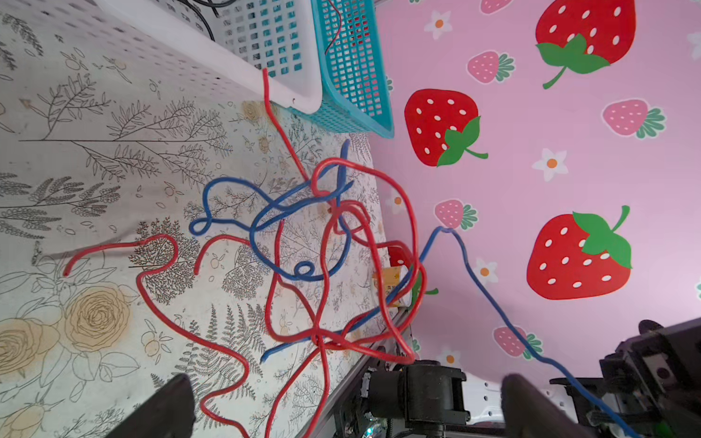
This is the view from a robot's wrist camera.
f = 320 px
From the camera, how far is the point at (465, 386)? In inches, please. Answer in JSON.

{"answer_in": 18.3}

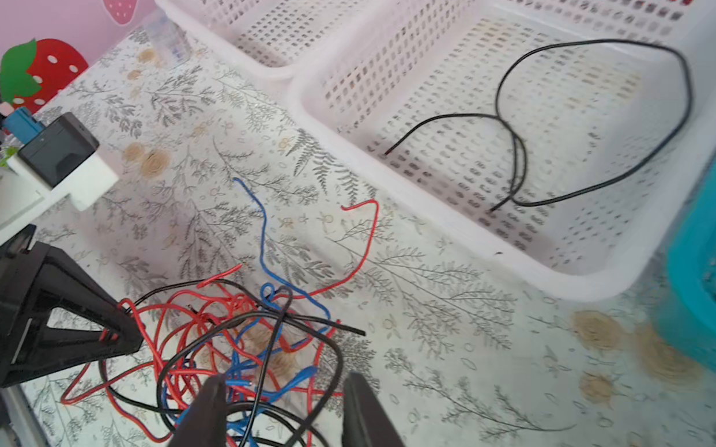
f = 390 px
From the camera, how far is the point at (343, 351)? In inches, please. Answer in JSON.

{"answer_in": 13.3}

